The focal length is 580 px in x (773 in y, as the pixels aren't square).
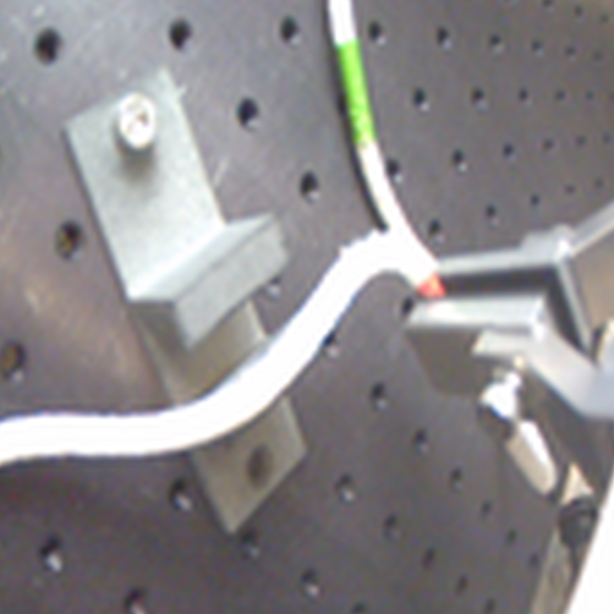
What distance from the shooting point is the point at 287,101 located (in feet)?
0.52

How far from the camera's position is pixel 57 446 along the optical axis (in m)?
0.11

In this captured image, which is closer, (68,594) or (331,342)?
(68,594)

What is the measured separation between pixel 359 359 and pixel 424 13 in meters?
0.10

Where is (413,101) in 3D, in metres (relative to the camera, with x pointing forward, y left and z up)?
(0.196, -0.038, 0.055)

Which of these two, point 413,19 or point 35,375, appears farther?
point 413,19

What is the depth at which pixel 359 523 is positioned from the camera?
0.574 ft

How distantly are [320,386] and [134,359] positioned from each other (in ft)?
0.18

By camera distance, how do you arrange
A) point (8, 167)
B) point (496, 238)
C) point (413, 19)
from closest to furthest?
point (8, 167)
point (413, 19)
point (496, 238)

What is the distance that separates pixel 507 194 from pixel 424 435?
0.08m

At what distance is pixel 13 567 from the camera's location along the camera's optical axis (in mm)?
114

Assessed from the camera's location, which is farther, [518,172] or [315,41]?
[518,172]

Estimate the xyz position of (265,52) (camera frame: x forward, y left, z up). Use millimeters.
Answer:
(153, 11, 53)

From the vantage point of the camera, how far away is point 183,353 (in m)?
0.14

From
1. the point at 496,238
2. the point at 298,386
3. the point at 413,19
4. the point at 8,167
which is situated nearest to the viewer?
the point at 8,167

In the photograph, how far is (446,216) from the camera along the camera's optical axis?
0.20 metres

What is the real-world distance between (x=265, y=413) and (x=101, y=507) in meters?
0.05

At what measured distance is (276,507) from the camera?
157 millimetres

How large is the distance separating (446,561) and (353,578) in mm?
47

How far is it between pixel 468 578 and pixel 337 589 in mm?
69

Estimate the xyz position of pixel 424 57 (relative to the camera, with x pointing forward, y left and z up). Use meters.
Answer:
(0.192, -0.041, 0.066)

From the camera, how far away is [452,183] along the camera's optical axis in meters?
0.20

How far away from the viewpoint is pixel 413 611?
0.627 feet
